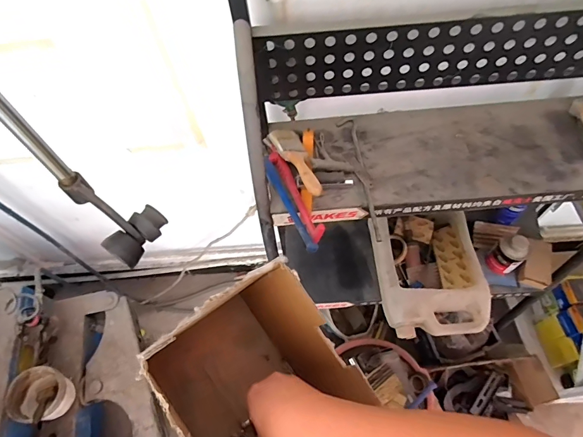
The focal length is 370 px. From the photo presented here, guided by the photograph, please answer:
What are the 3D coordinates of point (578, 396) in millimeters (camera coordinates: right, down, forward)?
(745, 463, 965)

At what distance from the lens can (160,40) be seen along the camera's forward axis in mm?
691

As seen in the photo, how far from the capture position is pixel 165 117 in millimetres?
812

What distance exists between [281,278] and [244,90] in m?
0.288

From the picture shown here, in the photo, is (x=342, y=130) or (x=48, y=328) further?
(x=48, y=328)

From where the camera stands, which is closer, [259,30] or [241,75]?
[241,75]

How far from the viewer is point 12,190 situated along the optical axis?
0.997 m

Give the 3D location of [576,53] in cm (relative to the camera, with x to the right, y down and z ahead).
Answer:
(45.9, -26.7, 59.9)

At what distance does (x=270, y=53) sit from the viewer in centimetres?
58.7

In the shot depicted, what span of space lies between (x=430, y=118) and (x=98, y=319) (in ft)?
3.539

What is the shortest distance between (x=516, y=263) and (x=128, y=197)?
1117mm

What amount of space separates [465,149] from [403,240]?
316mm

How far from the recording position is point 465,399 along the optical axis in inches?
46.23

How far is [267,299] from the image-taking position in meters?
0.529

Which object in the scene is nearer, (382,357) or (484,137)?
(484,137)

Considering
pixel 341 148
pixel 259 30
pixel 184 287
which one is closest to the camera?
pixel 259 30

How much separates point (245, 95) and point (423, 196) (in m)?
0.338

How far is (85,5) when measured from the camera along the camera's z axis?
2.111 ft

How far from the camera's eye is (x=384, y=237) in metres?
0.851

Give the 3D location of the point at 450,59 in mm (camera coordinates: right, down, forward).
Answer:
(257, -258, 601)

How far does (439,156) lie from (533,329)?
2.813 ft

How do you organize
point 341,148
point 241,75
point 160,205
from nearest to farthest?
point 241,75 → point 341,148 → point 160,205

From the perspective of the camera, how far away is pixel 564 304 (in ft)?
3.601
